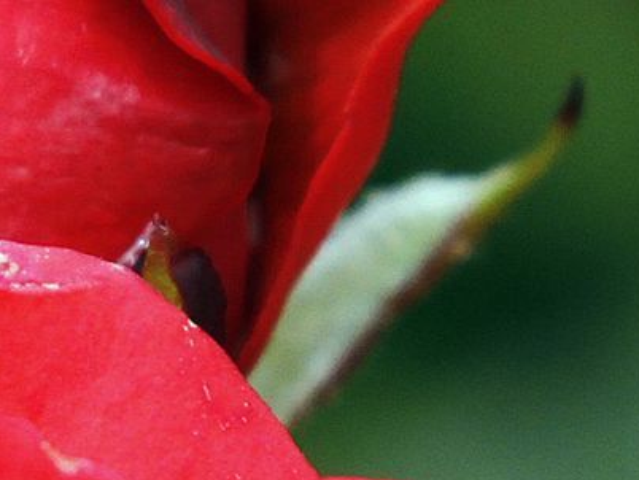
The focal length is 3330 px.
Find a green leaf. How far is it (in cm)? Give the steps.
Pixel: (388, 267)
Endpoints: (258, 388), (582, 86)
Size in the image = sqrt((582 - 258)**2 + (388 - 86)**2) = 443 px
Real size ~ 1.3 cm
Distance from the camera = focal length * real size / size in the image = 3330 * 1.3 / 443 = 9.8 cm
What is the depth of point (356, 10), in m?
0.081
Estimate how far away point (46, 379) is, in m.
0.072
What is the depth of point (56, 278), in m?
0.072
